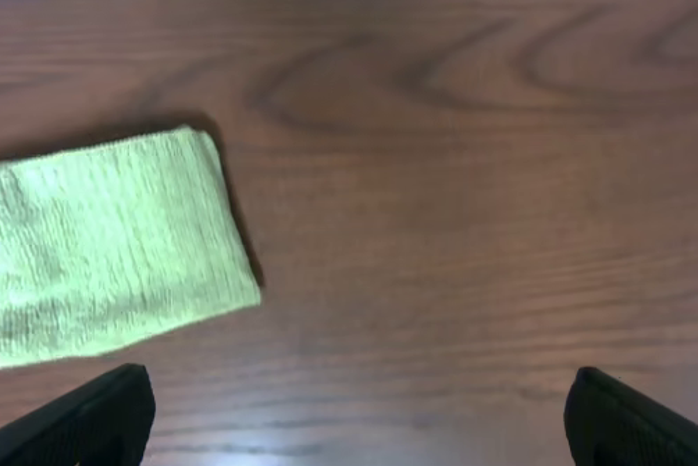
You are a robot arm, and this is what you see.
The approach-axis offset between the TCP and the cloth @ [95, 242] is 17.2 centimetres.
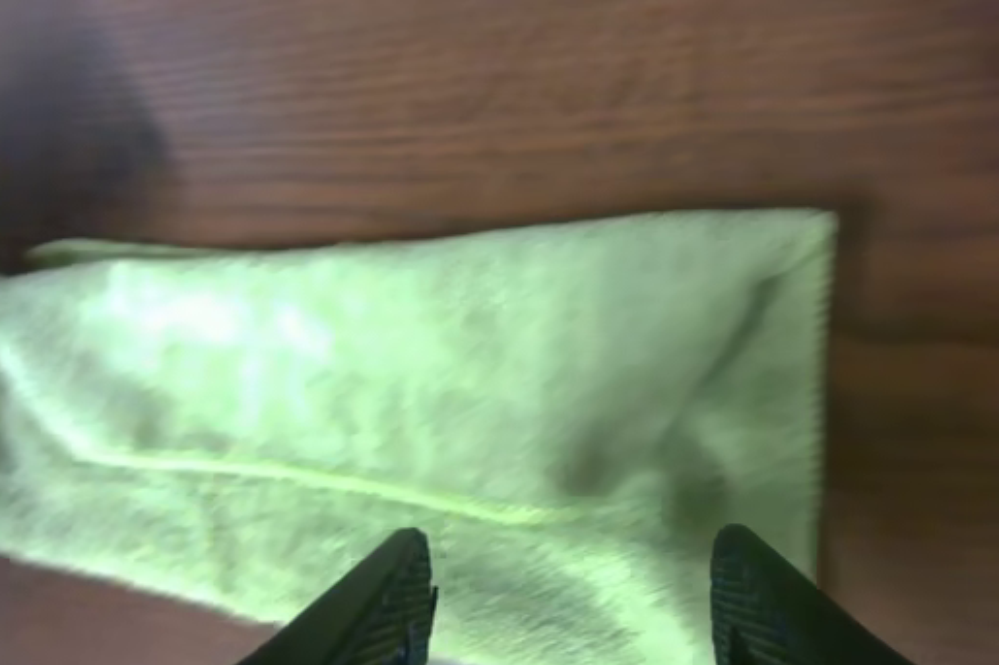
The approach-axis offset between the TCP and the cloth @ [433, 388] is 7.7 centimetres.
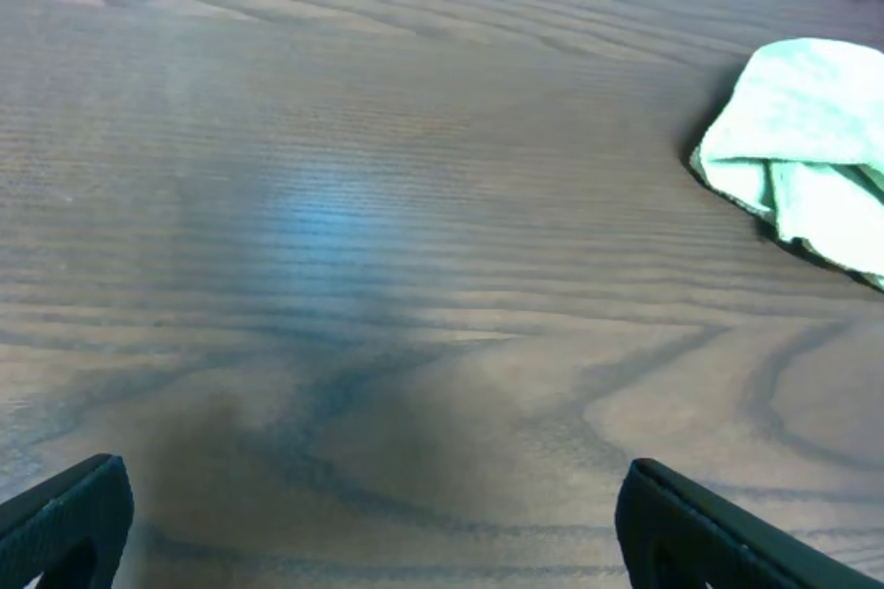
The approach-axis offset between the TCP and the cloth @ [807, 148] is 21.9 centimetres.
